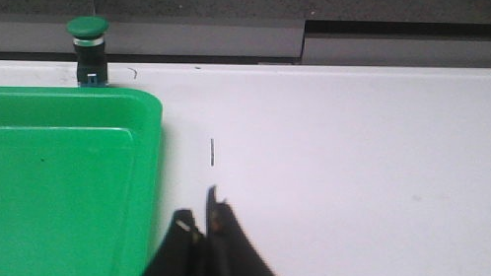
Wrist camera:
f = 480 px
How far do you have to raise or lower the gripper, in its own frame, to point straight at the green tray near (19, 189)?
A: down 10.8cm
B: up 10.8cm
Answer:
A
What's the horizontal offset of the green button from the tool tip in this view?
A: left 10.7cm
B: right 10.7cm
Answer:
A
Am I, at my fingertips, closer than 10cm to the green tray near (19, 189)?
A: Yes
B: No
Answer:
B
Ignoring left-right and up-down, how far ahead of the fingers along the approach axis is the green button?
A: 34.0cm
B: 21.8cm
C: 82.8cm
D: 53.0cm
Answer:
A
